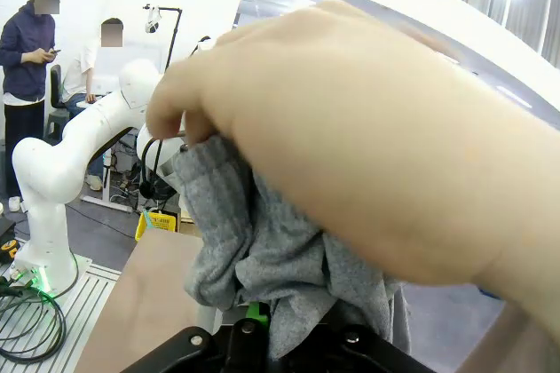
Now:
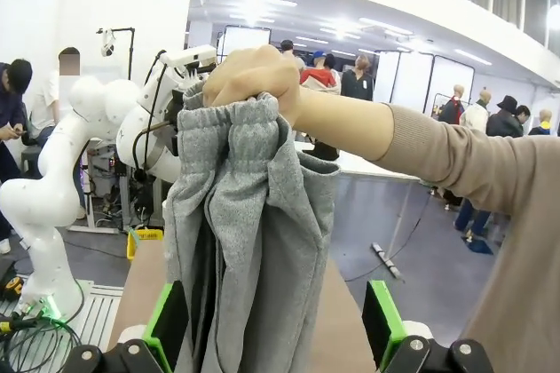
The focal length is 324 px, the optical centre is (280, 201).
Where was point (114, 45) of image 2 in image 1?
[159, 23]
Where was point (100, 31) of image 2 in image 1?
[147, 7]
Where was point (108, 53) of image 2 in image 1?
[152, 30]
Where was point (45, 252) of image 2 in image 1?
[42, 222]
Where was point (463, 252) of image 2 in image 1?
[473, 293]
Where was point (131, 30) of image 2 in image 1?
[178, 11]
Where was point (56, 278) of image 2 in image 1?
[51, 251]
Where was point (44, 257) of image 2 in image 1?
[40, 226]
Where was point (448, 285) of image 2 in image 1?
[453, 324]
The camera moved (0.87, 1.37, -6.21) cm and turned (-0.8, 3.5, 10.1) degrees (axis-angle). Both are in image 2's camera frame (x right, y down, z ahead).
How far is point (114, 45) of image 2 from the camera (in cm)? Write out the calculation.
Match in image 1: (159, 23)
Lens distortion: too large to triangulate
Estimated depth ≈ 208.1 cm
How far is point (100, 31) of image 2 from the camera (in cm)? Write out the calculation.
Match in image 1: (147, 7)
Lens distortion: too large to triangulate
Estimated depth ≈ 197.0 cm
